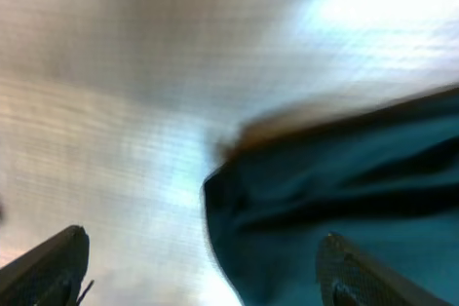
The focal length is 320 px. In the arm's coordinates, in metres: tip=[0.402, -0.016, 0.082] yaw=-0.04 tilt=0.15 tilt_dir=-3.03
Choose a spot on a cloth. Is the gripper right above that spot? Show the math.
Cloth: pixel (395, 177)
Spot straight below the gripper: (228, 119)
Error right in the picture ≈ 0.094 m
Error up in the picture ≈ -0.028 m
Picture right, in the arm's axes = (cos(yaw), sin(yaw)) = (cos(-0.04), sin(-0.04)) = (0.999, -0.040)
Picture up, in the arm's axes = (-sin(yaw), cos(yaw)) = (0.040, 0.999)
Move = error right * picture right + error up * picture up = 0.094 * (0.999, -0.040) + (-0.028) * (0.040, 0.999) = (0.093, -0.032) m
Goal = tip + move = (0.402, -0.016) + (0.093, -0.032) = (0.495, -0.048) m
Length of the move = sqrt(0.093^2 + (-0.032)^2) = 0.098 m
Lined up (within 0.02 m)? 0.098 >= 0.02, so no
